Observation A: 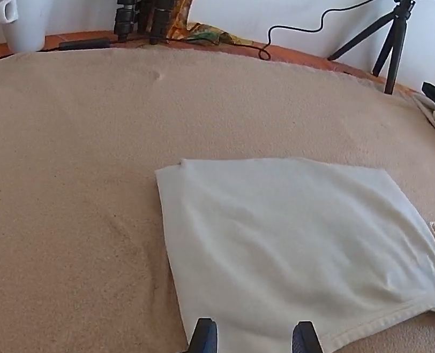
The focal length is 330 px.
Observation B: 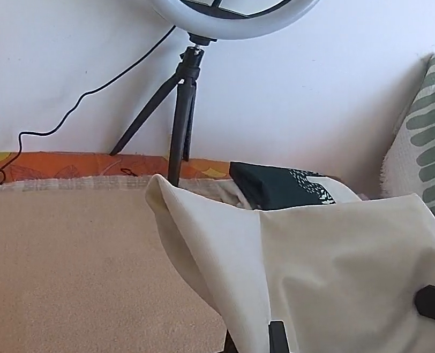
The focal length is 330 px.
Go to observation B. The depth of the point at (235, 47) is 49.2 centimetres.
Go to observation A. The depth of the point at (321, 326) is 16.5 centimetres.
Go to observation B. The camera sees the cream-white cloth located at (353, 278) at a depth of 14.8 centimetres.
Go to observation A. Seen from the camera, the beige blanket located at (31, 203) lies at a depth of 19.7 centimetres.
